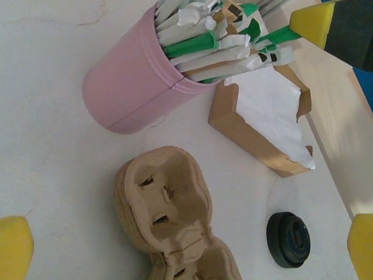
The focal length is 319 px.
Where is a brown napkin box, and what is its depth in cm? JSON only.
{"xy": [264, 114], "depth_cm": 59.6}
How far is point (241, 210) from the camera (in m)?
0.506
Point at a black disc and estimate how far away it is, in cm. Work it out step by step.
Pixel: (289, 240)
Opposite edges: (288, 212), (288, 268)
Size in the image = 268 - 212 = 56 px
Actual size ≈ 8.7 cm
Depth = focal length * actual size / size in the image = 319 * 8.7 / 56 = 49.6 cm
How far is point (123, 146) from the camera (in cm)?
40.9
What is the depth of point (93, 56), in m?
0.427
